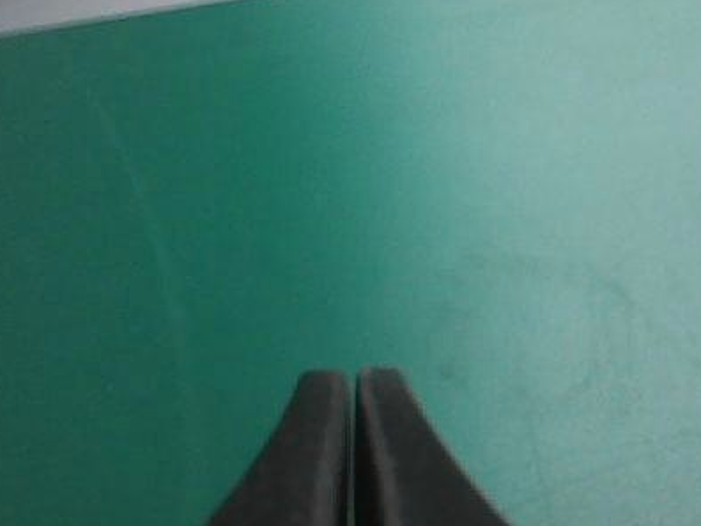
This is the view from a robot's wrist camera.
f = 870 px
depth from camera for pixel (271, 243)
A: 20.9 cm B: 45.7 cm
B
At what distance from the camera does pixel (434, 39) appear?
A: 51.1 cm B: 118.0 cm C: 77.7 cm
A
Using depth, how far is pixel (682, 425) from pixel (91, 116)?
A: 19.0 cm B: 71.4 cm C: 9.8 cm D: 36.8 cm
D
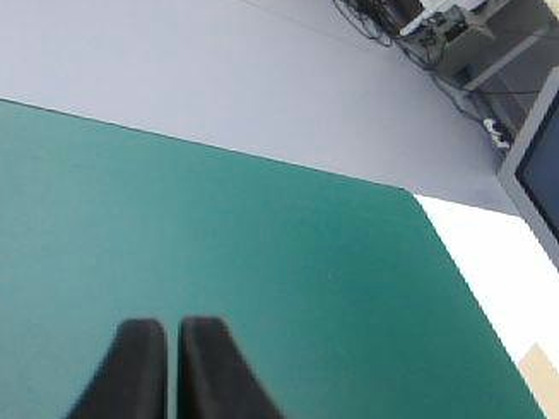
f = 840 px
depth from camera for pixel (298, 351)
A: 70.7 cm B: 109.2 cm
A
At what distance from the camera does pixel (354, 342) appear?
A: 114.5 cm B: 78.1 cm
B
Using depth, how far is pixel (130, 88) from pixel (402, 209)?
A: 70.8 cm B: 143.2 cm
B
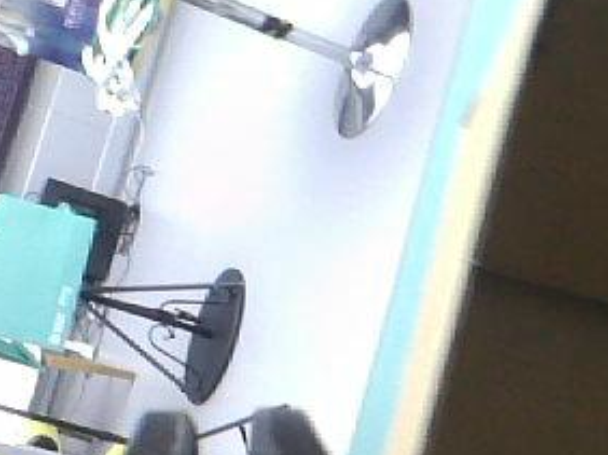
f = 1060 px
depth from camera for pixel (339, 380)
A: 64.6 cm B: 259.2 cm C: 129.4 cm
B
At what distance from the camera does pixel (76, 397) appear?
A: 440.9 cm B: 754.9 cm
A
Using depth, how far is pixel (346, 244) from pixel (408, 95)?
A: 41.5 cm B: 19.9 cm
A
